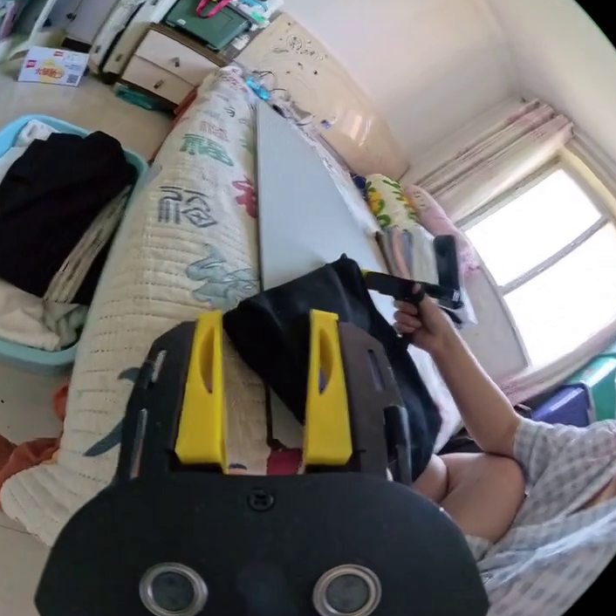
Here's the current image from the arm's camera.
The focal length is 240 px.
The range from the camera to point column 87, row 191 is 262 mm.
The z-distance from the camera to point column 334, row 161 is 1555 mm.
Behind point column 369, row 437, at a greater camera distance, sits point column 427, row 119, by 1681 mm.
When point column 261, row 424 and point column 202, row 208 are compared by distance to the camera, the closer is point column 261, row 424.
